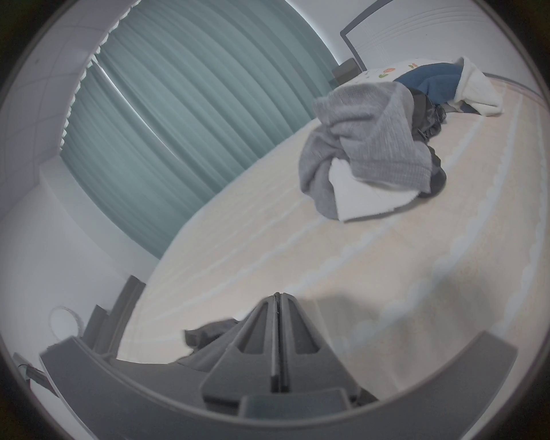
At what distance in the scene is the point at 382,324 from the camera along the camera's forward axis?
0.285 feet

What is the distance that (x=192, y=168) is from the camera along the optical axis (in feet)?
4.35

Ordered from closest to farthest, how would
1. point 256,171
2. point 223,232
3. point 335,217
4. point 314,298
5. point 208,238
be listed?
point 314,298 → point 335,217 → point 223,232 → point 208,238 → point 256,171

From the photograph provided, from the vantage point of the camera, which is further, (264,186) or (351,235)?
(264,186)

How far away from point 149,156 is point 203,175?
64.9 centimetres

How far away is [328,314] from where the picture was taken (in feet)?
0.40

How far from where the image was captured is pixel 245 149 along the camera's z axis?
1.27 m

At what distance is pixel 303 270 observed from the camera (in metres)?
0.17

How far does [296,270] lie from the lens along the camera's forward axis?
0.597 ft

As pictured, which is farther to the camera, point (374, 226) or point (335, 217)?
point (335, 217)

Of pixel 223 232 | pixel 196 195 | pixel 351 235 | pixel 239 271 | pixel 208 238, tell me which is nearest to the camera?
pixel 351 235

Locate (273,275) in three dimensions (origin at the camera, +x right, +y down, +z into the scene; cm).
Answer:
(-0.2, 7.6, 20.1)

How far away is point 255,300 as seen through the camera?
18.7 cm

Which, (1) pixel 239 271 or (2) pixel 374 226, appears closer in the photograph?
(2) pixel 374 226

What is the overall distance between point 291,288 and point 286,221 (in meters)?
0.13

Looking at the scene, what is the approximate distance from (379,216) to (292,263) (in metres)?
0.12

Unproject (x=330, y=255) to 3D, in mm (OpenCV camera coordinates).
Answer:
(65, 41, 166)

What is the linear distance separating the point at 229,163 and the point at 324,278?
1414 millimetres

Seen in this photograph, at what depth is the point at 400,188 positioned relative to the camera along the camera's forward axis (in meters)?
0.12

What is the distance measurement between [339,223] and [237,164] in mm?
1347

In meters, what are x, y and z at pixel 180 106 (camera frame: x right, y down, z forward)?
(-0.834, -1.007, 0.975)

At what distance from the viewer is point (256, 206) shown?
41.5 centimetres

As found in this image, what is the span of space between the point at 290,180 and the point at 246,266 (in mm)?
249
